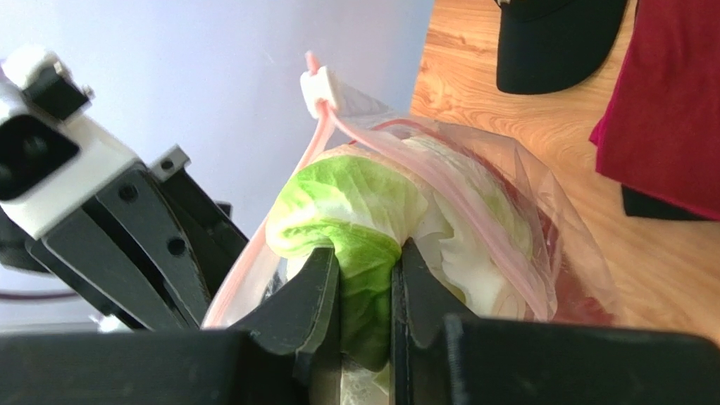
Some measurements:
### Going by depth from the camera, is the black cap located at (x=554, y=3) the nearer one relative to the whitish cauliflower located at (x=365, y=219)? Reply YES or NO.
NO

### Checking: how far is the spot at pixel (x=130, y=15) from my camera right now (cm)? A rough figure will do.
approximately 64 centimeters

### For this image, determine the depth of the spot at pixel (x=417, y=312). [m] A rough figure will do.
approximately 0.08 meters

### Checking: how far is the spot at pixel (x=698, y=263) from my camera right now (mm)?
approximately 332 millimeters

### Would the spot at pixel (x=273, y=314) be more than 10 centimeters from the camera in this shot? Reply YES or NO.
NO

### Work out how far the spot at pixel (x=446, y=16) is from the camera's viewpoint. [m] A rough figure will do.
approximately 0.68 meters

